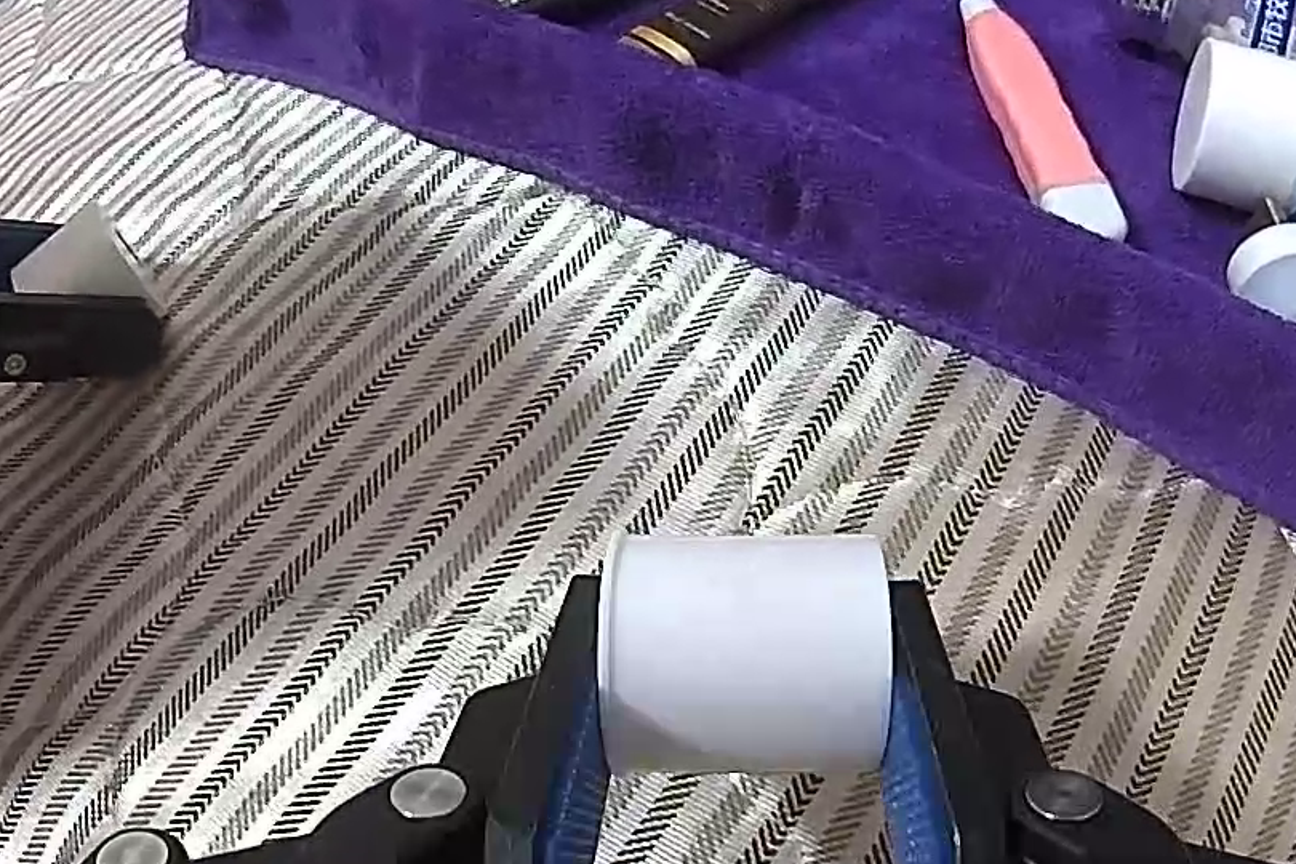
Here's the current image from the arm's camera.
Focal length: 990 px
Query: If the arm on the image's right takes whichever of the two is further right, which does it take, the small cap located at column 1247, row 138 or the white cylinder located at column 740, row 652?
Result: the small cap
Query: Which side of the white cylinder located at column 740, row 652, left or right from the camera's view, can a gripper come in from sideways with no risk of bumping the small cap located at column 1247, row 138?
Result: left
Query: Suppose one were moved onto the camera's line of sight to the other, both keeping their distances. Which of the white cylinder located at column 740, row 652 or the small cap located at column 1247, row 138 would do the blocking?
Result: the white cylinder
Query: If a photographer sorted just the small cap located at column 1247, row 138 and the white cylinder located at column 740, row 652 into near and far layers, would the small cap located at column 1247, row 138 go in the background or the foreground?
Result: the background
